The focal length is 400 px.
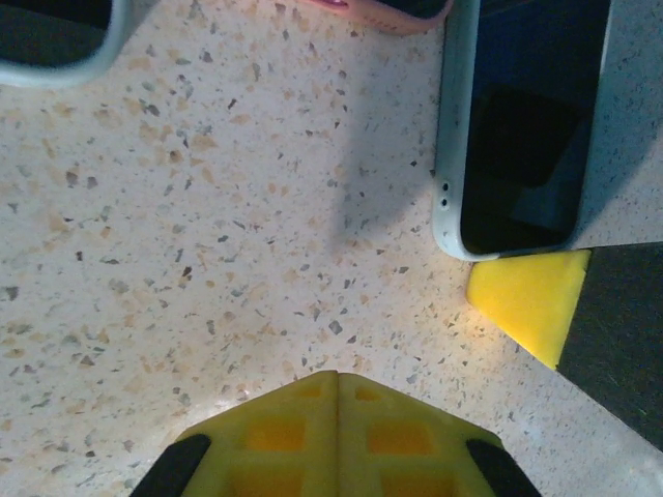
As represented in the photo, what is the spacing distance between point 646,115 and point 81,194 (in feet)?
0.817

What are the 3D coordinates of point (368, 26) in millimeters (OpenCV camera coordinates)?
(9, -57, 103)

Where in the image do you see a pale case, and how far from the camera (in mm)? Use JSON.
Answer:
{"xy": [51, 48], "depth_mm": 61}

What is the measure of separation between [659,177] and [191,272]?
259mm

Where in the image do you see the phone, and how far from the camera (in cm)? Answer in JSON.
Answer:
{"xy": [522, 124], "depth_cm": 13.0}

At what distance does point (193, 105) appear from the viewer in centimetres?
8.3

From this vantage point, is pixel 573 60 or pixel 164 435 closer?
pixel 164 435

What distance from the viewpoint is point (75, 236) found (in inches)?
2.96

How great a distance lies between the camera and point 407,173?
11.9 cm

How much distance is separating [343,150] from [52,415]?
0.283 feet

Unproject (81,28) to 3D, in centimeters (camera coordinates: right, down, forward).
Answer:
(-3.9, -3.5, 6.3)

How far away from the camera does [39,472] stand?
0.079m

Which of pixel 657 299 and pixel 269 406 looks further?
pixel 657 299

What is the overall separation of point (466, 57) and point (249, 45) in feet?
0.202

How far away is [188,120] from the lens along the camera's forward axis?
0.083m

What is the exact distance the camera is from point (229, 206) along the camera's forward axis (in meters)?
0.091

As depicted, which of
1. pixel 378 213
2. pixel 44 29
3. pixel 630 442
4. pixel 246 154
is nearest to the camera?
pixel 44 29

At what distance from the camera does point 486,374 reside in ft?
0.526

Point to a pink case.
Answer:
[390, 9]

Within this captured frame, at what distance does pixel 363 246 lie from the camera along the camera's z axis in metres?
0.114
